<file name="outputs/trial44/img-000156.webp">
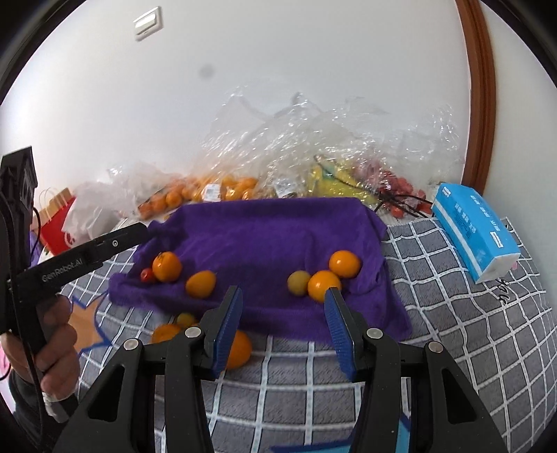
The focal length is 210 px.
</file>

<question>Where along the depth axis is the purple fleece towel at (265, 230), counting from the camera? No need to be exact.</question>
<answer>34cm.</answer>
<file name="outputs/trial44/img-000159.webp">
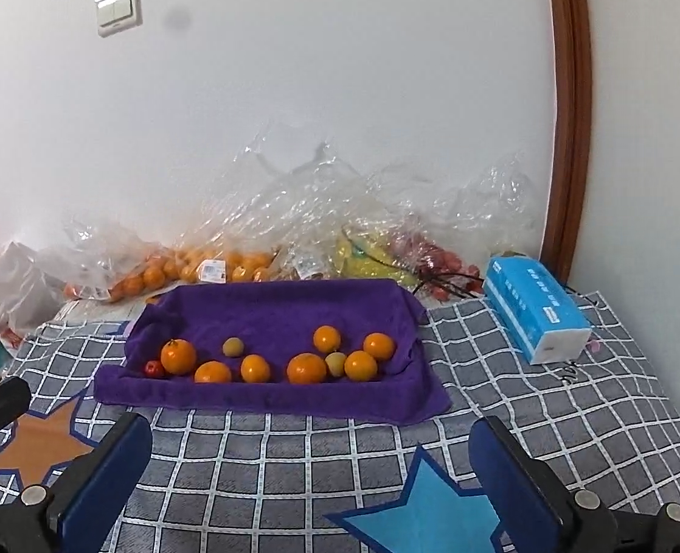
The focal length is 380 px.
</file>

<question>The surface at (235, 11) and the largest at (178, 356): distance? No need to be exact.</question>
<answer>54cm.</answer>
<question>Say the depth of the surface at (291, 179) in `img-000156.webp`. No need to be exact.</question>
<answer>38cm.</answer>
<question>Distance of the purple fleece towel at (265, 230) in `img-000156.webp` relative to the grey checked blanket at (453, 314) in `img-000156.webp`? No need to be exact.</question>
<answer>29cm.</answer>
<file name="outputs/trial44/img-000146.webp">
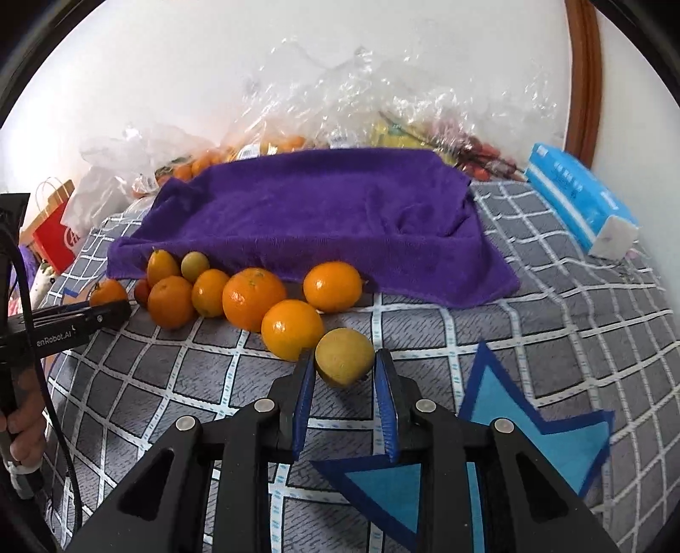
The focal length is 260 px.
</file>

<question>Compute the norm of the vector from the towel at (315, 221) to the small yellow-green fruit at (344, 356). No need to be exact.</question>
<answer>16cm.</answer>
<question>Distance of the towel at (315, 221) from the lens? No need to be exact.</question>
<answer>24cm.</answer>
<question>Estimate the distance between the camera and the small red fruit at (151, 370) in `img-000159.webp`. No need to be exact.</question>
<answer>39cm.</answer>
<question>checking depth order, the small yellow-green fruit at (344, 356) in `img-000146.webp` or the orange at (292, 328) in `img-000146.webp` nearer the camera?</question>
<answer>The small yellow-green fruit.</answer>
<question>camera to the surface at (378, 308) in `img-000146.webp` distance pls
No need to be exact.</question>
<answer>17cm.</answer>
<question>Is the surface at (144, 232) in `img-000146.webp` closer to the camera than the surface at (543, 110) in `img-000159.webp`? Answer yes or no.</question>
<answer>Yes.</answer>
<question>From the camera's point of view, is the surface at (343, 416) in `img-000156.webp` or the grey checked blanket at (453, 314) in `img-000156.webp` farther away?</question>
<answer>The grey checked blanket at (453, 314) in `img-000156.webp`.</answer>
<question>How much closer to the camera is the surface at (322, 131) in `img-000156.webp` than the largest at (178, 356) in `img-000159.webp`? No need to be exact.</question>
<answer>7cm.</answer>
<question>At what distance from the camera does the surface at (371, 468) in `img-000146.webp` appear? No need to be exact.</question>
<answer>10cm.</answer>
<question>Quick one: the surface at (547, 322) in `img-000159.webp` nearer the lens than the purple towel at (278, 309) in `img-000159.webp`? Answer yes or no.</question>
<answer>Yes.</answer>
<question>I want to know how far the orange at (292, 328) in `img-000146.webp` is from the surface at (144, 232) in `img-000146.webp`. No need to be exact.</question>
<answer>23cm.</answer>
